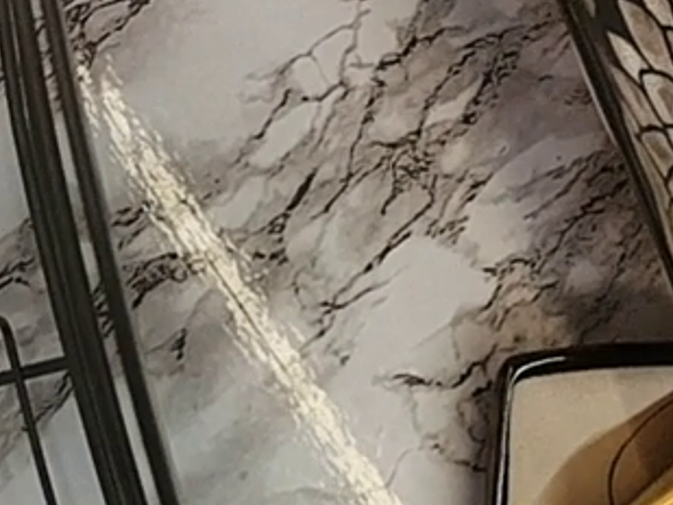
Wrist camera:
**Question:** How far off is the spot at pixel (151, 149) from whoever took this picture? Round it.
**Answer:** ~19 centimetres

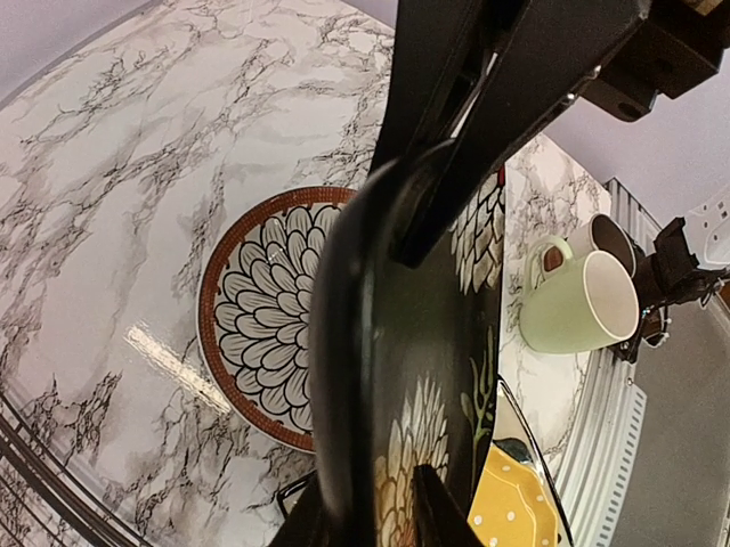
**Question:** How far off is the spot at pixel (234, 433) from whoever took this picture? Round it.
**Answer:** ~25 centimetres

